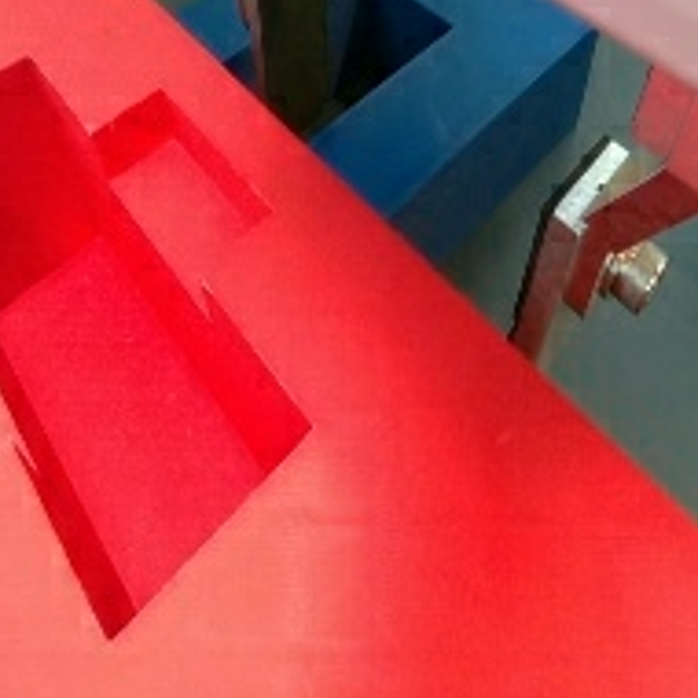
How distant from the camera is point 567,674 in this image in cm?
6.8

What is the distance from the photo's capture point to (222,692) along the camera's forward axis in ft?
0.229

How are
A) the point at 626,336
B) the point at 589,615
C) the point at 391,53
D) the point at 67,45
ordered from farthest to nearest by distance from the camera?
the point at 391,53, the point at 626,336, the point at 67,45, the point at 589,615

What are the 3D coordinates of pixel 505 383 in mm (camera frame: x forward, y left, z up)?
(87, -24, -4)

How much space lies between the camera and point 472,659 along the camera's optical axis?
7.0 cm

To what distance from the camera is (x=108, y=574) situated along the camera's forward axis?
0.111 metres

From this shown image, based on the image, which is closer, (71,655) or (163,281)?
(71,655)

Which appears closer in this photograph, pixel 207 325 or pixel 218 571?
pixel 218 571

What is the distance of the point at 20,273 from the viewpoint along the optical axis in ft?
0.515

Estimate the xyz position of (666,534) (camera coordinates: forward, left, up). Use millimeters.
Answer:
(75, -42, -18)

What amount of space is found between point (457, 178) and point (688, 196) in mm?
75

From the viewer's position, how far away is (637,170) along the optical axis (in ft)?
0.314

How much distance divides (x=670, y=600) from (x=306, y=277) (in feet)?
0.210

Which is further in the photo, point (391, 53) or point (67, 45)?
point (391, 53)

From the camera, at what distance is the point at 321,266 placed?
0.100 metres

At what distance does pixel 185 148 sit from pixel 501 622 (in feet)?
0.326

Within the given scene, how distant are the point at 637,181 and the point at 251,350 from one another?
2.66 inches

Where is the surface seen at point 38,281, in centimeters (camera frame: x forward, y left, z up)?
(16.2, 8.7, 1.4)

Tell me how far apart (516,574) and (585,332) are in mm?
97

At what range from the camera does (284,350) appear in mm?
92

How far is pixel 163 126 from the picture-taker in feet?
0.424

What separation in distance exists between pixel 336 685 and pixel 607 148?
0.082m

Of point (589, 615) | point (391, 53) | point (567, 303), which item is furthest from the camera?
point (391, 53)
